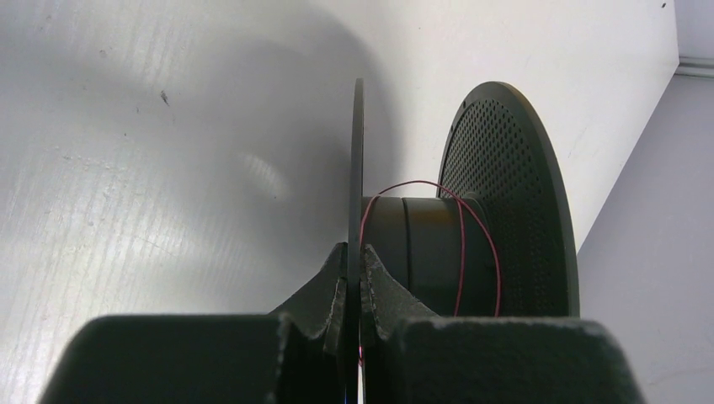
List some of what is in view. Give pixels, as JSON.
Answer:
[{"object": "cables", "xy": [462, 244]}]

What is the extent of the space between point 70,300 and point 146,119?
10.2 centimetres

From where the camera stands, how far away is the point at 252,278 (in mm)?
255

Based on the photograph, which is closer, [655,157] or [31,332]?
[31,332]

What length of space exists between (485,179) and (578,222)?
0.610m

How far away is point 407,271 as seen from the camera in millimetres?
160

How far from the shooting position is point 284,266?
26.9 centimetres

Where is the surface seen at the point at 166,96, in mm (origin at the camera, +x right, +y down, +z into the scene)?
(-98, -55, 181)

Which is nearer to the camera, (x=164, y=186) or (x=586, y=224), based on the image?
(x=164, y=186)

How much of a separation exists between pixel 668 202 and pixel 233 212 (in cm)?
80.5

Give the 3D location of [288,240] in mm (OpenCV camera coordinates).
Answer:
(-53, 24, 263)

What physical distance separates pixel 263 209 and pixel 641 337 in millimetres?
783

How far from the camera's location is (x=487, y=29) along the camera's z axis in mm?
313

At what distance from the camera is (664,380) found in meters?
0.656

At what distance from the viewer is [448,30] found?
285 millimetres

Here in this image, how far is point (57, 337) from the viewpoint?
19.1cm

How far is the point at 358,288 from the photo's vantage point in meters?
0.100

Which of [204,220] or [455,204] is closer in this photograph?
[455,204]
